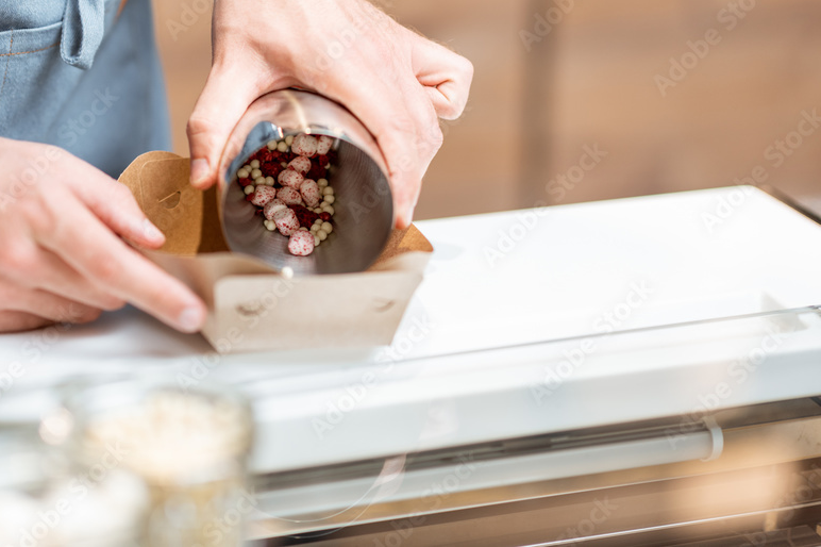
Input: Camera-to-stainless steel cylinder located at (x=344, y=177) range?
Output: 0.709 meters.
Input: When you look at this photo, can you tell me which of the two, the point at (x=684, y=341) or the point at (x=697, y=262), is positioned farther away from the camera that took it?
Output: The point at (x=697, y=262) sits farther back.
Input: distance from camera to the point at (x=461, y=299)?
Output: It's roughly 0.712 meters from the lens.
